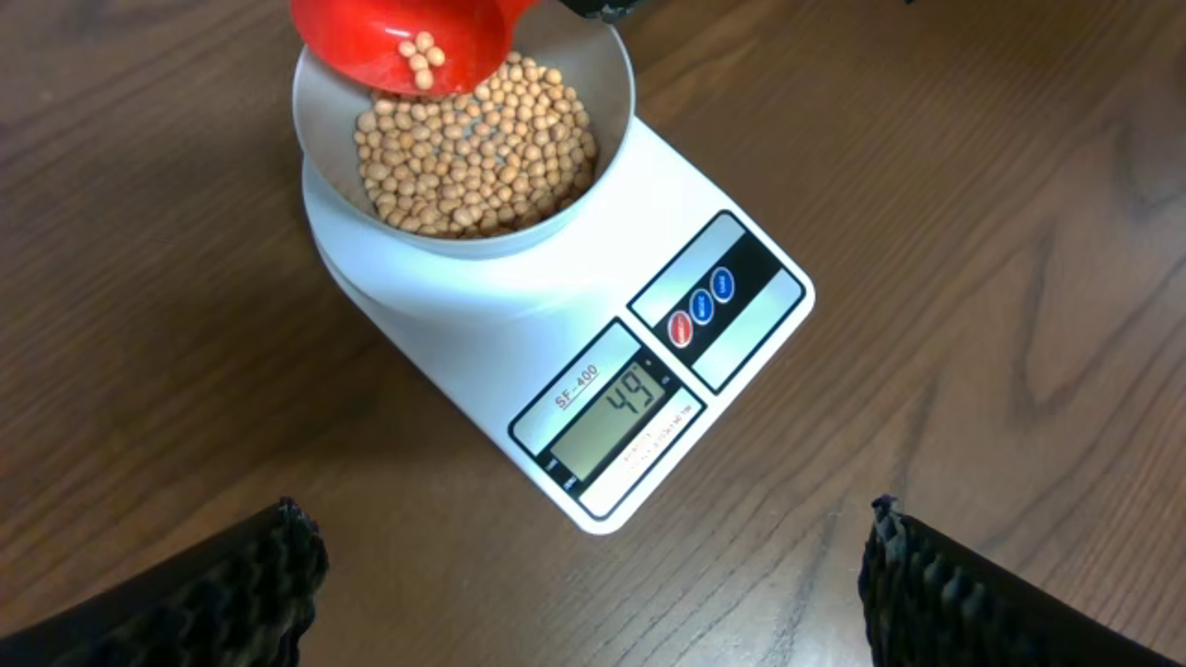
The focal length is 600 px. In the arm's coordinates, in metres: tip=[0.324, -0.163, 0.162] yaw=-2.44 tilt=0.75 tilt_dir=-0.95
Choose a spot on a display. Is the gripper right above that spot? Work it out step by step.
Display: at (627, 399)
Spot straight below the gripper: (568, 528)
Gap right in the image ≈ 0.024 m
Gap up in the image ≈ 0.053 m
Image right, in the arm's axes = (cos(yaw), sin(yaw)) = (cos(-2.44), sin(-2.44)) = (-0.764, -0.645)
Image up, in the arm's axes = (-sin(yaw), cos(yaw)) = (0.645, -0.764)
Move = gap right · image right + gap up · image up = 0.024 · (-0.764, -0.645) + 0.053 · (0.645, -0.764) = (0.016, -0.056) m
Goal = tip + move = (0.324, -0.163) + (0.016, -0.056) = (0.340, -0.219) m
Length of the move = √(0.016² + (-0.056)²) = 0.058 m
Lined up (within 0.02 m)? 0.058 ≥ 0.02, so no
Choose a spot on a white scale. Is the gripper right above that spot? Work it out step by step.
White scale: at (595, 339)
Spot straight below the gripper: (568, 528)
Gap right in the image ≈ 0.009 m
Gap up in the image ≈ 0.077 m
Image right, in the arm's axes = (cos(yaw), sin(yaw)) = (cos(-2.44), sin(-2.44)) = (-0.764, -0.645)
Image up, in the arm's axes = (-sin(yaw), cos(yaw)) = (0.645, -0.764)
Move = gap right · image right + gap up · image up = 0.009 · (-0.764, -0.645) + 0.077 · (0.645, -0.764) = (0.043, -0.065) m
Goal = tip + move = (0.324, -0.163) + (0.043, -0.065) = (0.367, -0.228) m
Length of the move = √(0.043² + (-0.065)²) = 0.078 m
Lined up (within 0.02 m)? 0.078 ≥ 0.02, so no
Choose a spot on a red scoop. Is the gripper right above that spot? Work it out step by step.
Red scoop: at (353, 30)
Spot straight below the gripper: (568, 528)
Gap right in the image ≈ -0.074 m
Gap up in the image ≈ 0.151 m
Image right, in the arm's axes = (cos(yaw), sin(yaw)) = (cos(-2.44), sin(-2.44)) = (-0.764, -0.645)
Image up, in the arm's axes = (-sin(yaw), cos(yaw)) = (0.645, -0.764)
Move = gap right · image right + gap up · image up = -0.074 · (-0.764, -0.645) + 0.151 · (0.645, -0.764) = (0.154, -0.068) m
Goal = tip + move = (0.324, -0.163) + (0.154, -0.068) = (0.478, -0.231) m
Length of the move = √(0.154² + (-0.068)²) = 0.168 m
Lined up (within 0.02 m)? 0.168 ≥ 0.02, so no
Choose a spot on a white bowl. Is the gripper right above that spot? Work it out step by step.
White bowl: at (575, 45)
Spot straight below the gripper: (568, 528)
Gap right in the image ≈ -0.003 m
Gap up in the image ≈ 0.187 m
Image right, in the arm's axes = (cos(yaw), sin(yaw)) = (cos(-2.44), sin(-2.44)) = (-0.764, -0.645)
Image up, in the arm's axes = (-sin(yaw), cos(yaw)) = (0.645, -0.764)
Move = gap right · image right + gap up · image up = -0.003 · (-0.764, -0.645) + 0.187 · (0.645, -0.764) = (0.123, -0.141) m
Goal = tip + move = (0.324, -0.163) + (0.123, -0.141) = (0.447, -0.304) m
Length of the move = √(0.123² + (-0.141)²) = 0.187 m
Lined up (within 0.02 m)? 0.187 ≥ 0.02, so no
